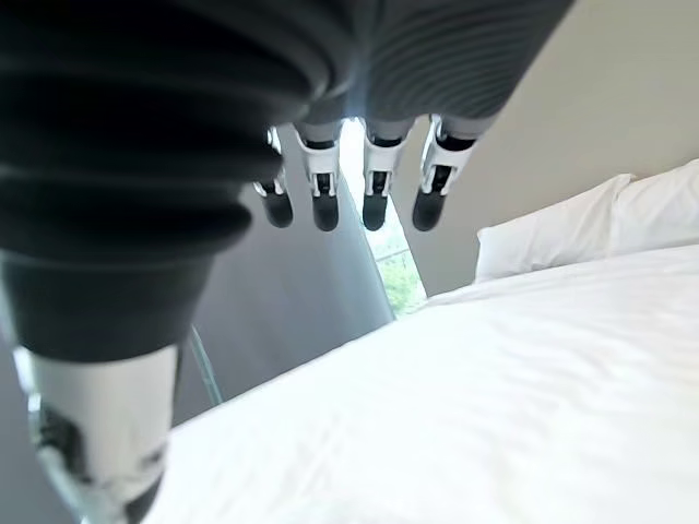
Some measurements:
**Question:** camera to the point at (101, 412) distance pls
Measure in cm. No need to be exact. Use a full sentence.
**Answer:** The range from the camera to the point at (101, 412) is 7 cm.

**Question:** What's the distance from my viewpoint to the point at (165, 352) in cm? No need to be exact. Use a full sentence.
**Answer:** Measured from the camera, the point at (165, 352) is 7 cm away.

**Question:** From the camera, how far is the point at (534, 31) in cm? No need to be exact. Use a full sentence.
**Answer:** From the look of it, the point at (534, 31) is 7 cm from the camera.

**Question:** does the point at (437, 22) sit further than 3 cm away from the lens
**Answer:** Yep.

